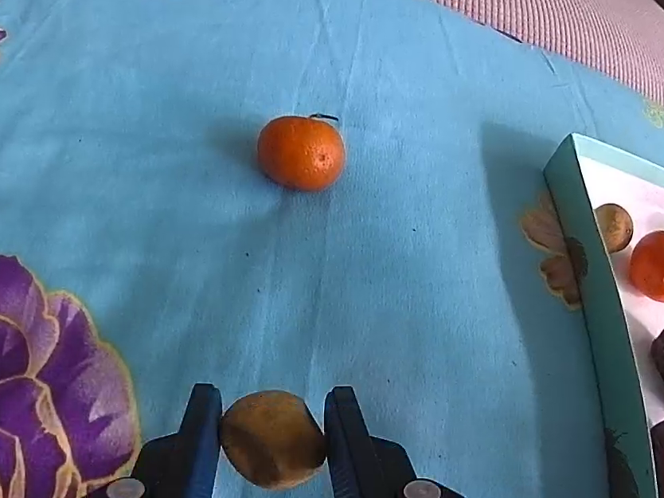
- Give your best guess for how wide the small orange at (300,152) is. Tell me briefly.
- Around 0.035 meters, I'd say.
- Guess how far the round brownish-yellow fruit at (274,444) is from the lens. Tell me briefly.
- I'd estimate 0.103 meters.
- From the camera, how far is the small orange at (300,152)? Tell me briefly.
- 0.185 meters.
